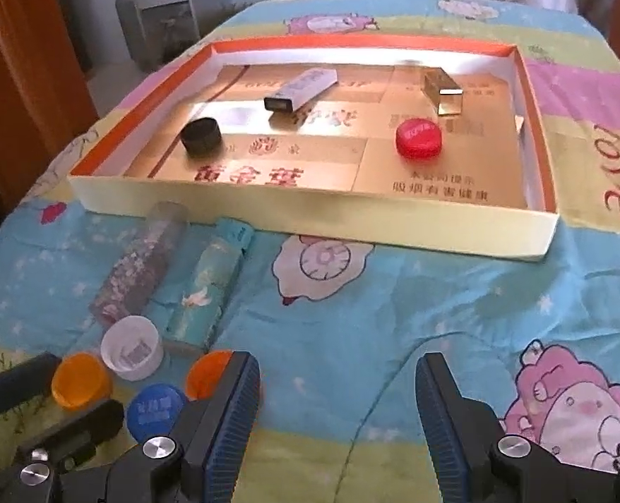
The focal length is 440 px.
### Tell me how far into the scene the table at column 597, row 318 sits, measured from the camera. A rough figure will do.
Approx. 0.17 m.

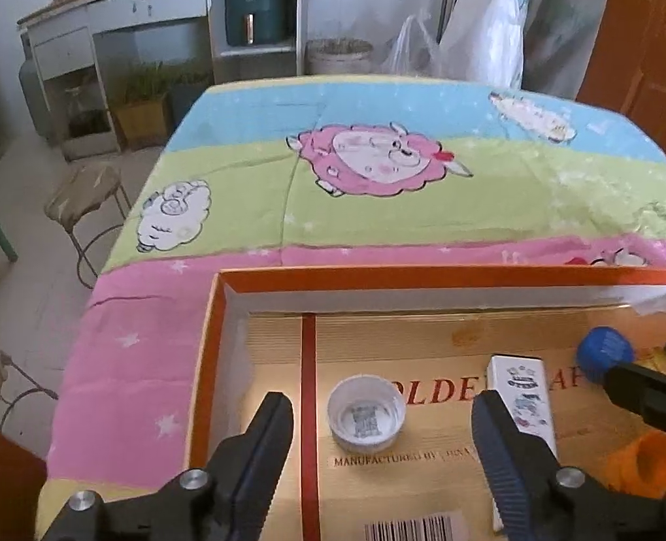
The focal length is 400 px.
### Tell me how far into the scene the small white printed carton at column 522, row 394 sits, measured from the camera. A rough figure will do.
Approx. 0.14 m.

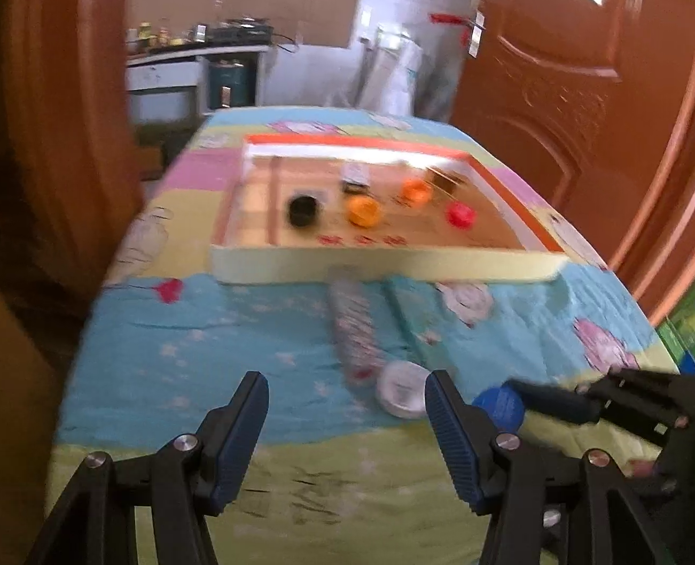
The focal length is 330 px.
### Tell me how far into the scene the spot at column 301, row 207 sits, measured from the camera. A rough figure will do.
Approx. 0.27 m.

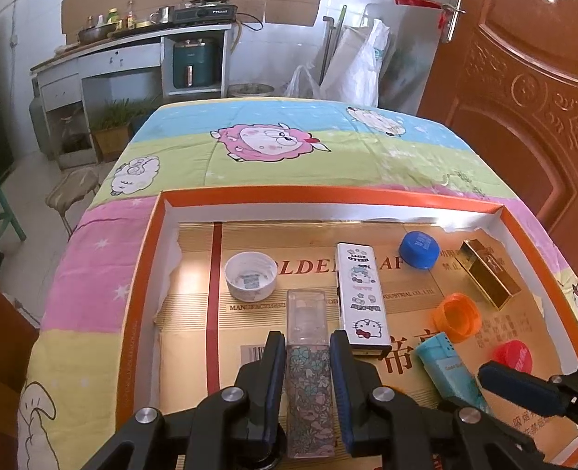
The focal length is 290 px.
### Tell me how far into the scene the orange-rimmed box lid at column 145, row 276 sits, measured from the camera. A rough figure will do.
Approx. 0.14 m.

